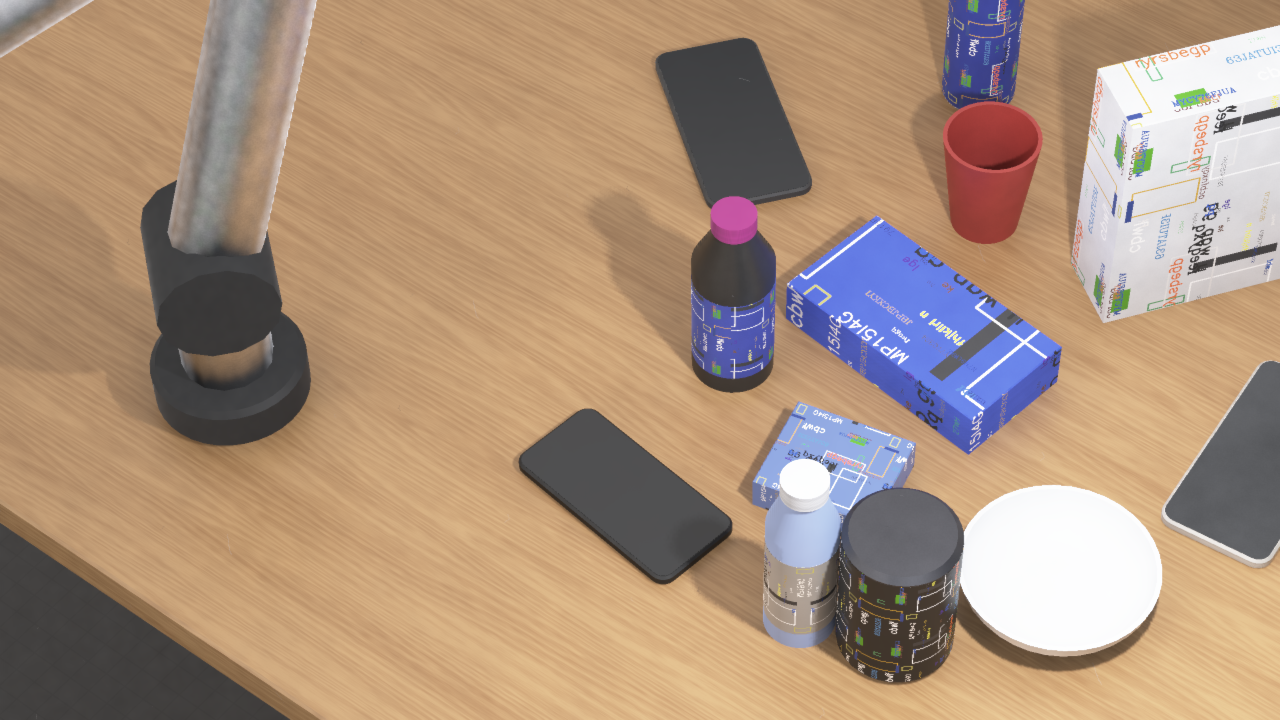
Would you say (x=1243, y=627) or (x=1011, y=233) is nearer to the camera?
(x=1243, y=627)

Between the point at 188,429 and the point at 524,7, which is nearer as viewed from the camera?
the point at 188,429

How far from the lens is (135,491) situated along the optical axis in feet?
6.51

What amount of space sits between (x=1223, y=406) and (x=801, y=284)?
0.960 ft

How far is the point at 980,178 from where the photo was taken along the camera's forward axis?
2048mm

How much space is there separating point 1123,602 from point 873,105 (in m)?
0.47

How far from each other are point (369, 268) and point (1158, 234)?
1.779 ft

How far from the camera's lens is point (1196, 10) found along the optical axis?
7.406ft

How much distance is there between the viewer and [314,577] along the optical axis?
6.352 feet

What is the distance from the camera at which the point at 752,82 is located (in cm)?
220.5

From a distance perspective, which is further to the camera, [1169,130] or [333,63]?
[333,63]

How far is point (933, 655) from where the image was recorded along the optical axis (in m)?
1.86

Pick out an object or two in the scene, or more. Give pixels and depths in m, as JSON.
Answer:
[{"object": "can", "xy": [898, 584], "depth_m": 1.794}, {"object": "phone", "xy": [1236, 478], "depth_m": 1.964}]

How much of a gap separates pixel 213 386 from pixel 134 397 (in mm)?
74

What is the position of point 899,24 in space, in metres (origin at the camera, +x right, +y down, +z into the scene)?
(0.193, -0.250, 2.253)

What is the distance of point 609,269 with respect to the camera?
2.10m

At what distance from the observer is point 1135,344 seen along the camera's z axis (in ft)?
6.72

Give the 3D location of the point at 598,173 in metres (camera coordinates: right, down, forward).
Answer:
(-0.030, -0.133, 2.160)
